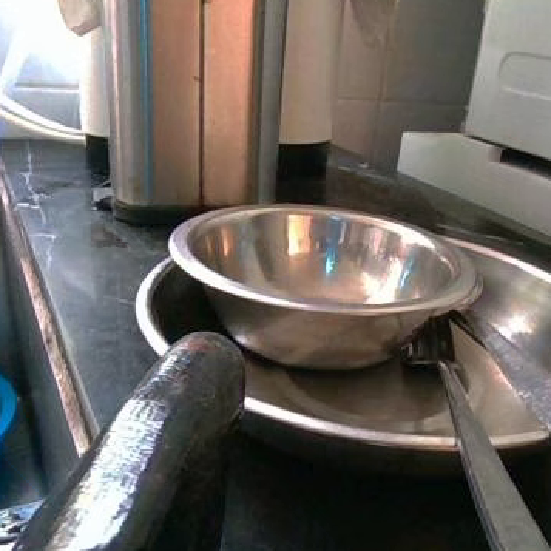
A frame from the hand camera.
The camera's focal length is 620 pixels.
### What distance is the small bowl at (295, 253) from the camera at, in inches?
11in.

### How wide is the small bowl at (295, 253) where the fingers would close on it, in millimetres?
100mm.

